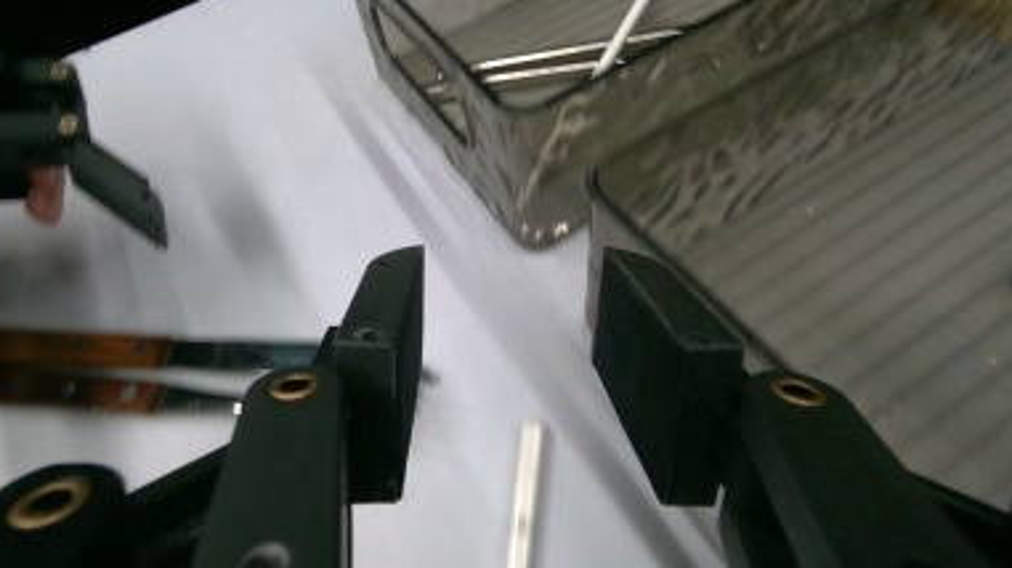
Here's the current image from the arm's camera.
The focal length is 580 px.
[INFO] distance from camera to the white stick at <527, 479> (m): 0.182
